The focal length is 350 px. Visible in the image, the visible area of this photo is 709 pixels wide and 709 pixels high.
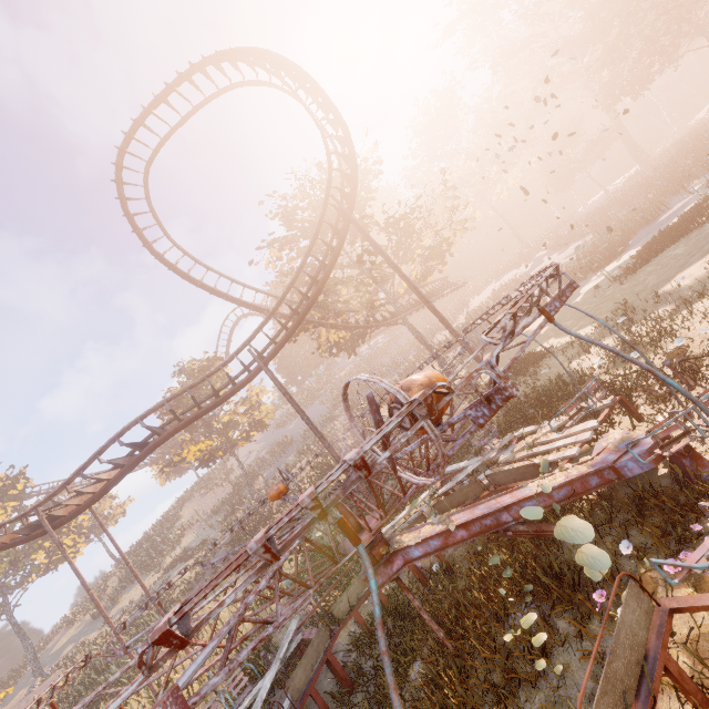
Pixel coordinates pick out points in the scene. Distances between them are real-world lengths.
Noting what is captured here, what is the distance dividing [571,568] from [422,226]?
79.7 ft

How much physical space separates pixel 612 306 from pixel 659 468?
1182 cm

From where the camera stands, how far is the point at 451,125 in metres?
49.9

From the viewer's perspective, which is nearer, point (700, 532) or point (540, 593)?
point (700, 532)

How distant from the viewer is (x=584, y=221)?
41438 millimetres

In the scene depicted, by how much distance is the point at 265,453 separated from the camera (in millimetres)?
54469

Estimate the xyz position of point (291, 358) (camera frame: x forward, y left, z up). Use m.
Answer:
(67.81, 11.97, -0.74)

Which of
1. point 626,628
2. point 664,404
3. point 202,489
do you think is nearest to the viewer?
point 626,628

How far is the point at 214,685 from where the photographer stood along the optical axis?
208 centimetres

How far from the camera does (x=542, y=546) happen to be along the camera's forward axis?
6.69 metres

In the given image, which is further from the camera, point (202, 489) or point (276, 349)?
point (202, 489)

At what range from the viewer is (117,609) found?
36875 mm

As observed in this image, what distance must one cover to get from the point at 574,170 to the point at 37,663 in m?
88.0

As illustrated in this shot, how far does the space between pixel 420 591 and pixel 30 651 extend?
4649 cm

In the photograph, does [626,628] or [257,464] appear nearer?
[626,628]

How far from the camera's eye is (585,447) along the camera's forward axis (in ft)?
27.7

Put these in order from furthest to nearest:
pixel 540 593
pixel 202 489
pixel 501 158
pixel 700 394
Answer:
1. pixel 202 489
2. pixel 501 158
3. pixel 540 593
4. pixel 700 394

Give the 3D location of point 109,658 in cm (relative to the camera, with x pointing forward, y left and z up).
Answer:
(632, 438, -542)

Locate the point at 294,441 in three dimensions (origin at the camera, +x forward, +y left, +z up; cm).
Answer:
(4722, 804, -1158)

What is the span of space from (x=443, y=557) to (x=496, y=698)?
4.58 meters

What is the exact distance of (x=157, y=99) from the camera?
17.7 metres

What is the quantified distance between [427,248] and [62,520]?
996 inches

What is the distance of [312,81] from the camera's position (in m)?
16.4
